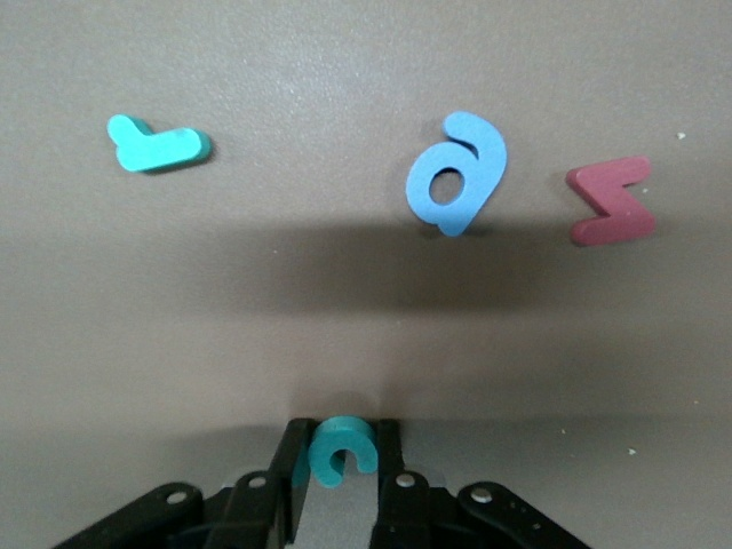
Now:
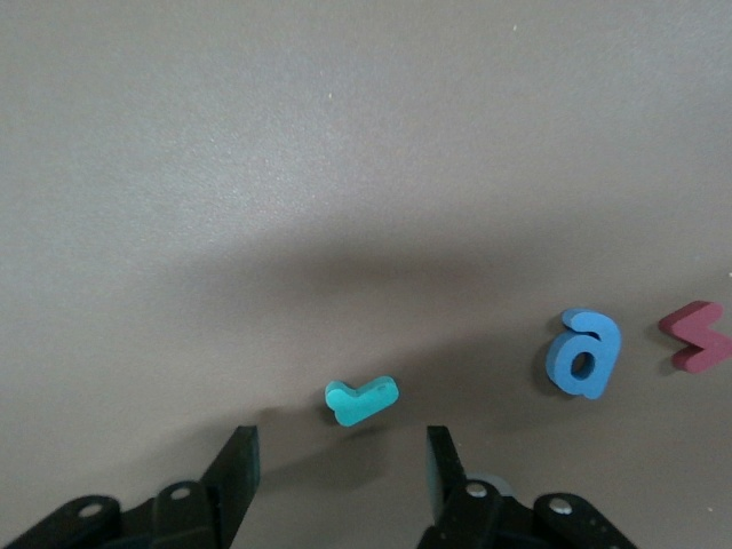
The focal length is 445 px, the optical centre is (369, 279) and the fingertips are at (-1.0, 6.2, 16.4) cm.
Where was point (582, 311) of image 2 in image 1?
[465, 114]
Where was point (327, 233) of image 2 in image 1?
out of view
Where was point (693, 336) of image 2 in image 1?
[602, 195]
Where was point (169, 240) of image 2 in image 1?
out of view
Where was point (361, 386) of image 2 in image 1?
[160, 130]
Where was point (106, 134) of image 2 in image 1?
out of view
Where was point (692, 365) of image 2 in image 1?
[590, 233]
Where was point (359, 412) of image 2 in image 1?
[150, 155]
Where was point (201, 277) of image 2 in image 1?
out of view
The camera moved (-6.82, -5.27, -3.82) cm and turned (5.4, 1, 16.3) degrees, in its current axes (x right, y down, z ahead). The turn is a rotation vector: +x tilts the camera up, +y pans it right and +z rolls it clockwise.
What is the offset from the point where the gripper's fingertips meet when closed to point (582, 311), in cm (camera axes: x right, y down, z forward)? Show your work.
Match in image 1: (465, 114)
Lens distortion: small
Without the rotation = (465, 114) rotated by (-5.4, -1, -16.3) degrees = (412, 142)
Parallax in x = 412 − 582 = -170 px
Pixels from centre = 412 − 369 = 43 px
Depth = (focal length × move right − pixels from centre × move ahead) ÷ parallax = (445 × (-6.82) − 43 × (-3.82)) ÷ (-170) = (-3034.9 − (-164.26)) ÷ (-170) = -2870.64 ÷ (-170) = 16.9 cm
Right of the camera = (x − centre x) × depth ÷ focal length = (582 − 369) × 16.9 ÷ 445 = 8.1 cm
Down from the camera = (y − centre y) × depth ÷ focal length = (311 − 279) × 16.9 ÷ 445 = 1.2 cm
Offset = (right, down, depth) − fingertips = (8.1, 1.2, 16.9) − (-1.0, 6.2, 16.4) = (9.1, -5.0, 0.5) cm
Between the fingers? no
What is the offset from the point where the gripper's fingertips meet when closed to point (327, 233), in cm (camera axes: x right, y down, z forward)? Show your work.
Match in image 1: out of view, so can't triangulate
Estimated depth ≈ 16.1 cm
Right of the camera = (x − centre x) × depth ÷ focal length = (327 − 369) × 16.1 ÷ 445 = -1.5 cm
Down from the camera = (y − centre y) × depth ÷ focal length = (233 − 279) × 16.1 ÷ 445 = -1.7 cm
Offset = (right, down, depth) − fingertips = (-1.5, -1.7, 16.1) − (-1.0, 6.2, 16.4) = (-0.5, -7.9, -0.3) cm
Between the fingers? no
